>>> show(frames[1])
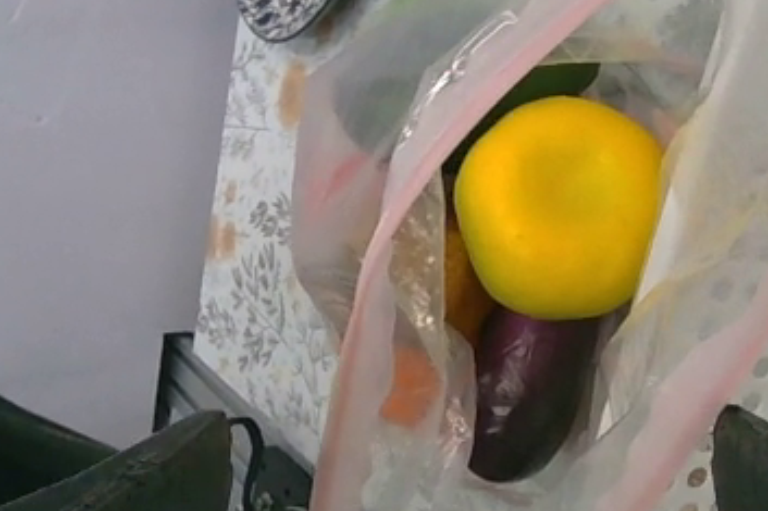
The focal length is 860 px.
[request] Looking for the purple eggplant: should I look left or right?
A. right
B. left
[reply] A
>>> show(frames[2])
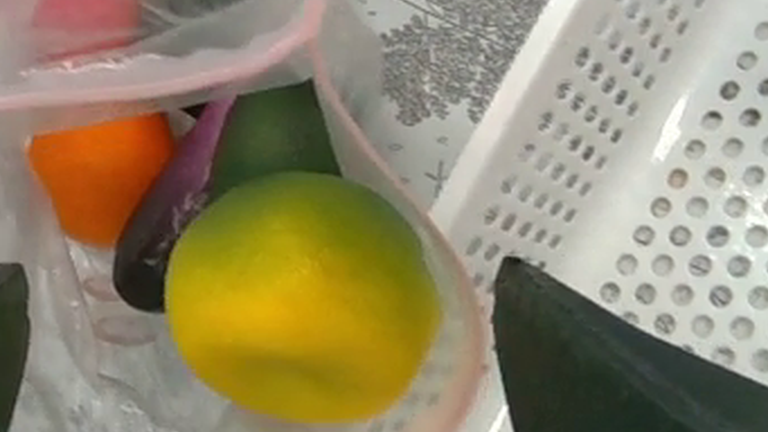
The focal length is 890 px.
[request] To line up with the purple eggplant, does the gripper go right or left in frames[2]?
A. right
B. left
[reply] B
